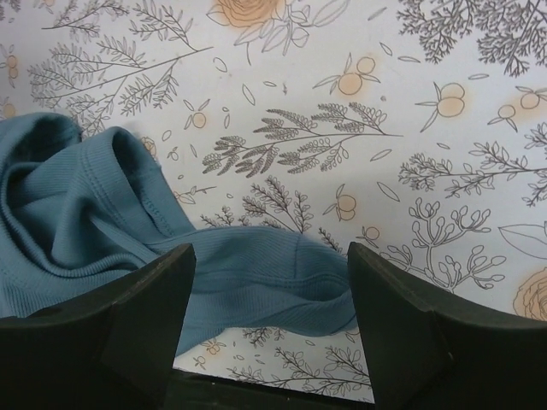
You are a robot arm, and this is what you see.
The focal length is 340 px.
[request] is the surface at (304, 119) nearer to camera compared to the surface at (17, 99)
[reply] yes
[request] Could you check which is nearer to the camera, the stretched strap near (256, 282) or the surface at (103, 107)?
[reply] the stretched strap near (256, 282)
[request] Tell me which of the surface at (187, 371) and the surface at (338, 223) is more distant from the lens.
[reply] the surface at (187, 371)
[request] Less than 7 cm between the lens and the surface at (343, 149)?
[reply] no
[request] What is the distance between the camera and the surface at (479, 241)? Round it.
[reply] 16 cm
